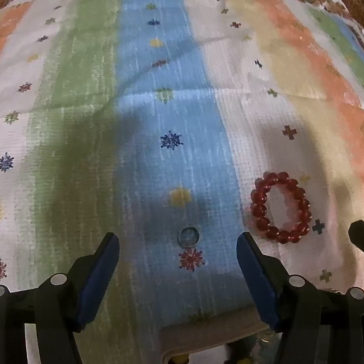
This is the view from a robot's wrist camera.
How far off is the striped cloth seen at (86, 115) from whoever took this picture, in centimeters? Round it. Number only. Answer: 22
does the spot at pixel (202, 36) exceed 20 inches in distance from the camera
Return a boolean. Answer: false
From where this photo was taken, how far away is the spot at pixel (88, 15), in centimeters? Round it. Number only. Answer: 29
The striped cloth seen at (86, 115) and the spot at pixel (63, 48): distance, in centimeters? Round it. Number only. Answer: 15
